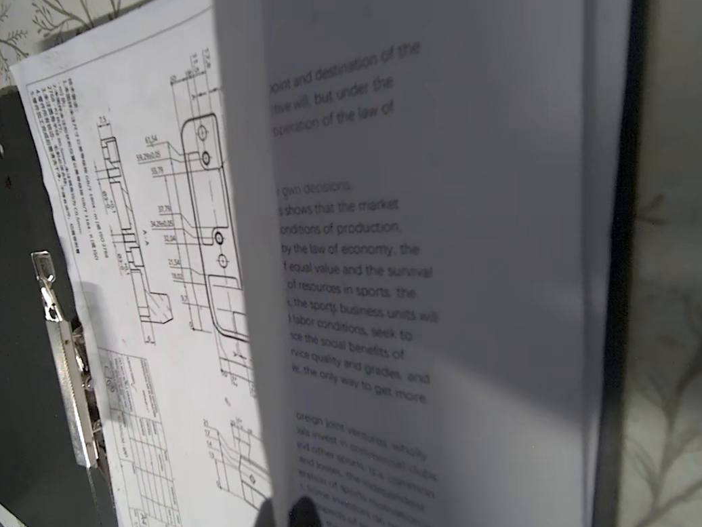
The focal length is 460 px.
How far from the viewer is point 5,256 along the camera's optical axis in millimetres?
246

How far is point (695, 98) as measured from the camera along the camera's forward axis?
0.293 feet

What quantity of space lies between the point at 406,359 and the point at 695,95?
8.0 centimetres

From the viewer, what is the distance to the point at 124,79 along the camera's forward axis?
0.157m

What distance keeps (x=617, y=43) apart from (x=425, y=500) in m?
0.116

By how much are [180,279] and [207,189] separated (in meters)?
0.039

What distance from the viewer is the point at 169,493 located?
0.209m

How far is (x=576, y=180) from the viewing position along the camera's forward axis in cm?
10.0

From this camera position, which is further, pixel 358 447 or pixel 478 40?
pixel 358 447

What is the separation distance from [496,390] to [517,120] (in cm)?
6.0

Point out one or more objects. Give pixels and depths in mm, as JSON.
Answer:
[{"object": "text sheet", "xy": [402, 290], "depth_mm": 125}]

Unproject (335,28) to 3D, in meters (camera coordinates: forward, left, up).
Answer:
(0.116, 0.005, 0.056)

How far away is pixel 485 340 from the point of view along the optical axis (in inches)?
4.60

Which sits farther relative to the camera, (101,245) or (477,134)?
(101,245)

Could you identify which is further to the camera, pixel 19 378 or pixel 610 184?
pixel 19 378

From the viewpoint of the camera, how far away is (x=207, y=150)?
0.144 m

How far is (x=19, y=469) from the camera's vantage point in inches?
12.70

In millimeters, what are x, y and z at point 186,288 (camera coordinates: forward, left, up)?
(166, 63, -9)
